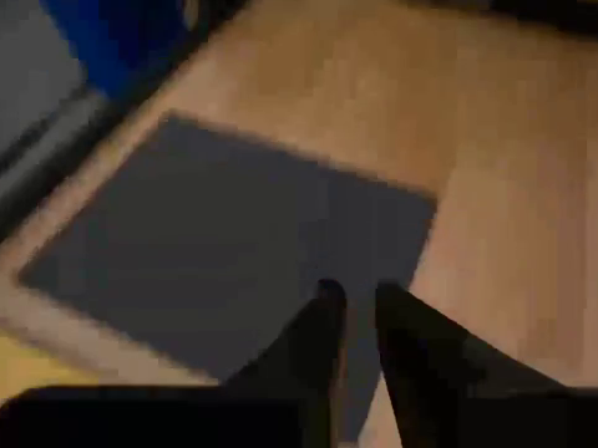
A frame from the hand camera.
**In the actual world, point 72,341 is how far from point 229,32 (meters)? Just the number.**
0.383

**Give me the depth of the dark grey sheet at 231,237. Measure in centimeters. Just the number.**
34.7

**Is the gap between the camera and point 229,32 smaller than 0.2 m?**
No.

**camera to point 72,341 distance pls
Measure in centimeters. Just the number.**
30.1

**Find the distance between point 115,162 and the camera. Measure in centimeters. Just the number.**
39.1

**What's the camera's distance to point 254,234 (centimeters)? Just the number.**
34.8

